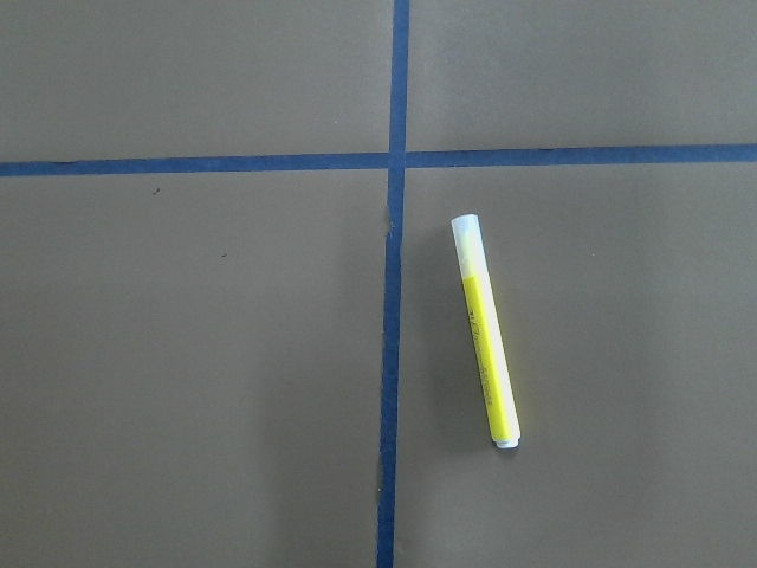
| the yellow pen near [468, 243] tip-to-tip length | 13 centimetres |
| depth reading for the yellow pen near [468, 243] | 31 centimetres |
